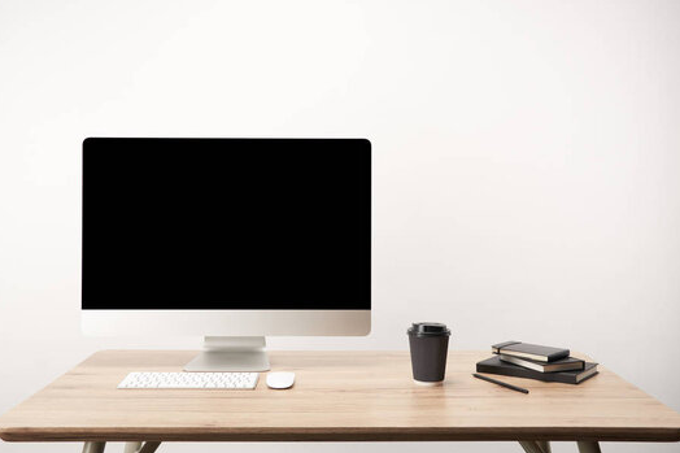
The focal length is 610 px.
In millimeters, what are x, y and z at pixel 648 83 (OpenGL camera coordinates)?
(1117, 517, -2227)

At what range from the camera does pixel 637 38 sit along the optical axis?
7.31ft

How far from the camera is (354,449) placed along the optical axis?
7.37 ft

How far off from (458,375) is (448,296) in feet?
2.56

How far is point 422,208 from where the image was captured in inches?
87.7

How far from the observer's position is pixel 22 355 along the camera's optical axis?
221cm

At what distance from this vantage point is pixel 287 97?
7.25ft

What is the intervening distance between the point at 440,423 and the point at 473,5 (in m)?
1.63

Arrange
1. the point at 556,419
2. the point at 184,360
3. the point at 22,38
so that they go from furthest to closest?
the point at 22,38 > the point at 184,360 > the point at 556,419

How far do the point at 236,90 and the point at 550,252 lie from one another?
4.19 feet

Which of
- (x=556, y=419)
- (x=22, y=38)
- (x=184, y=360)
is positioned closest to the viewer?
(x=556, y=419)

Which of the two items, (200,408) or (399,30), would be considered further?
(399,30)

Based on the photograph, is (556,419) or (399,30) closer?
(556,419)

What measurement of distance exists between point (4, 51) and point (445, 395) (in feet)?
6.40

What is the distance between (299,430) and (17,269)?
5.11ft

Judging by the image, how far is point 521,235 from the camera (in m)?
2.23

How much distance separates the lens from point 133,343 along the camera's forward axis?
2.22 m

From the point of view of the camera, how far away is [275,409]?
1197 millimetres

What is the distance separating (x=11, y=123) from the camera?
7.22 ft

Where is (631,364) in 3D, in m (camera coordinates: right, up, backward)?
(1.06, -0.50, -2.24)

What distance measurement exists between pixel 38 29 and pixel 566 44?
74.9 inches

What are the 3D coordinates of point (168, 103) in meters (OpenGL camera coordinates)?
(-0.62, 0.44, -2.20)
